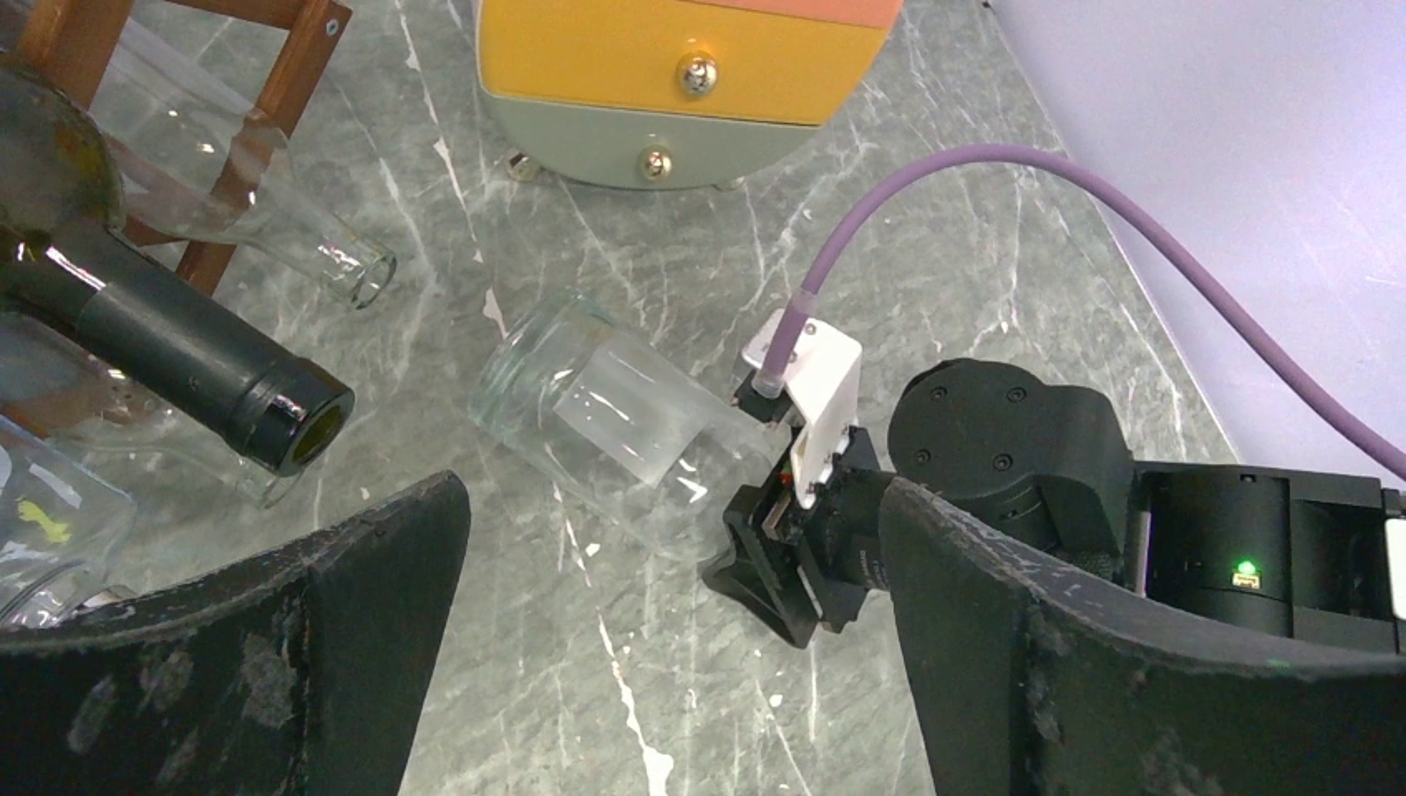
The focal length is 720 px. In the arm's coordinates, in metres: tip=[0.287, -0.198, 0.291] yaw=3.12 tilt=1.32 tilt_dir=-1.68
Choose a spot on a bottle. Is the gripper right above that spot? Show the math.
Bottle: pixel (80, 281)
Spot straight below the gripper: (509, 628)
Offset right in the image ≈ -0.135 m
Offset up in the image ≈ 0.050 m
Image right, in the arm's axes = (cos(yaw), sin(yaw)) = (cos(3.12), sin(3.12)) = (-1.000, 0.022)
Image up, in the arm's axes = (-sin(yaw), cos(yaw)) = (-0.022, -1.000)
Move = offset right · image right + offset up · image up = -0.135 · (-1.000, 0.022) + 0.050 · (-0.022, -1.000) = (0.134, -0.053) m
Target = tip + move = (0.287, -0.198) + (0.134, -0.053) = (0.421, -0.251) m
Length of the move = √(0.134² + (-0.053)²) = 0.144 m
Lined up (within 0.02 m)? 0.144 ≥ 0.02, so no
